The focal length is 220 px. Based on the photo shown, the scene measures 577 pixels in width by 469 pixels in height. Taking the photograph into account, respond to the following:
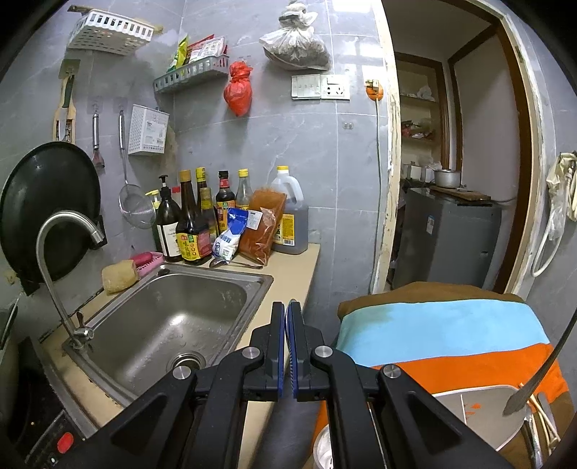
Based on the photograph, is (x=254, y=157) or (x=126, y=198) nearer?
(x=126, y=198)

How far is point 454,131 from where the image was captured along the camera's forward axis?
123.8 centimetres

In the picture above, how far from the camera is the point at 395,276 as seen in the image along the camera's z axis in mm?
1592

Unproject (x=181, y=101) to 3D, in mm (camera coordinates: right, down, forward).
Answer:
(-381, -556, 617)

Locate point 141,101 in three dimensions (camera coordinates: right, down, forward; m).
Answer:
(-0.465, -0.488, 0.484)

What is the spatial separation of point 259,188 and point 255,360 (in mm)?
664

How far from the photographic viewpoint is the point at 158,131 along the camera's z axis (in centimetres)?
52.5

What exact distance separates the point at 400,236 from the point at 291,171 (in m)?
1.197

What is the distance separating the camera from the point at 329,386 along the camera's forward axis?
0.208 ft

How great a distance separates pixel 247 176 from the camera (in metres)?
0.667

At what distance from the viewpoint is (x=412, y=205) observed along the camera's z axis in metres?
1.240

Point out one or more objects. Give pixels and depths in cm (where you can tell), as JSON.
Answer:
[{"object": "blue-and-white packet", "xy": [229, 240], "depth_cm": 61.7}, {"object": "curved tap", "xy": [41, 248]}, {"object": "white tray", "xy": [480, 415]}, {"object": "black pan", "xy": [47, 206]}, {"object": "red spice bag", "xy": [263, 227], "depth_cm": 59.2}, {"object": "steel sink", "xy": [202, 289], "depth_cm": 56.2}]

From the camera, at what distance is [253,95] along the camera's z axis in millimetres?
570

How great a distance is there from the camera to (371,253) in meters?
0.699

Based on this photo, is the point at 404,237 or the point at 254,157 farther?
the point at 404,237

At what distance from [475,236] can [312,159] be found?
1.007 metres

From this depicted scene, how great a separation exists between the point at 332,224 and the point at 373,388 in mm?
653

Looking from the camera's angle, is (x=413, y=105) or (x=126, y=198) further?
(x=413, y=105)
